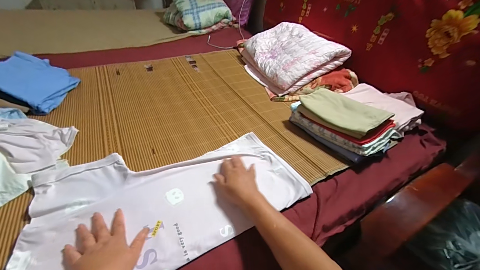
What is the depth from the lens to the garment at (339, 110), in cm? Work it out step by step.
Edge pixels: (300, 97), (378, 125)
True size across the line of sight ≈ 28.3 cm
Size in pixels = √((378 − 300)² + (125 − 97)²) = 83 px
Focal length ≈ 210 px
Distance = focal length × true size ÷ size in pixels = 210 × 28.3 ÷ 83 = 71.6 cm
